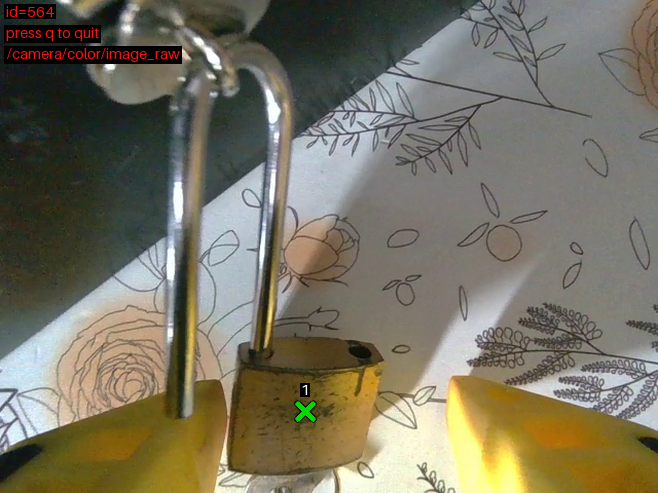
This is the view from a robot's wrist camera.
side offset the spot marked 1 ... Left 7 mm
